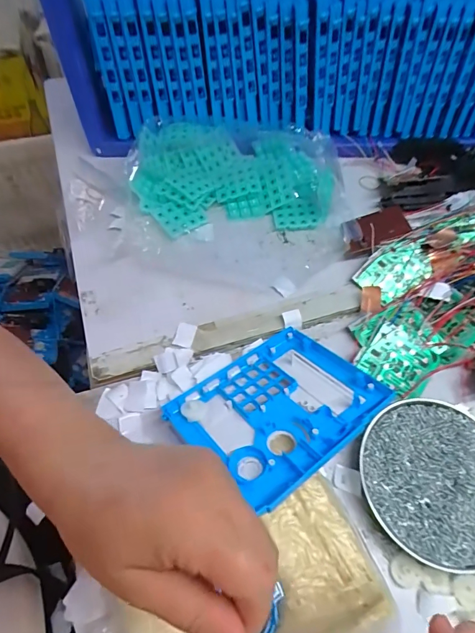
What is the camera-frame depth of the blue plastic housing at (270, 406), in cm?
34.0
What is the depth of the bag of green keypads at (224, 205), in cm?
47.6
